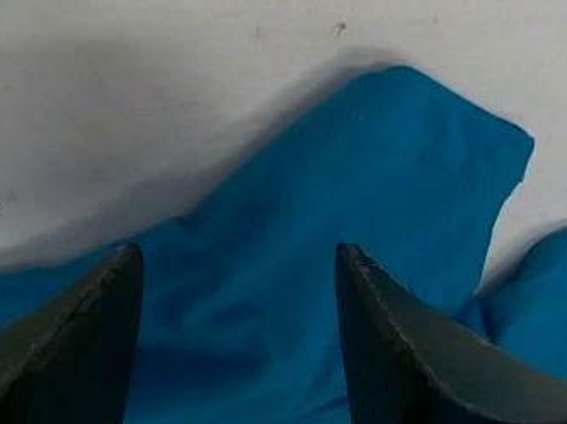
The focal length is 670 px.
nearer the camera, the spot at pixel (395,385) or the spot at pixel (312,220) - The spot at pixel (395,385).
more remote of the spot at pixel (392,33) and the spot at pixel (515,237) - The spot at pixel (515,237).
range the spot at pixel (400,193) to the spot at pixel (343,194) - 0.020 m.
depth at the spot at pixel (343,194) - 0.196 m.
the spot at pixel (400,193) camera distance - 0.204 m.
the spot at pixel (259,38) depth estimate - 0.174 m.
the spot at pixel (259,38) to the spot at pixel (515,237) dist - 0.119 m.
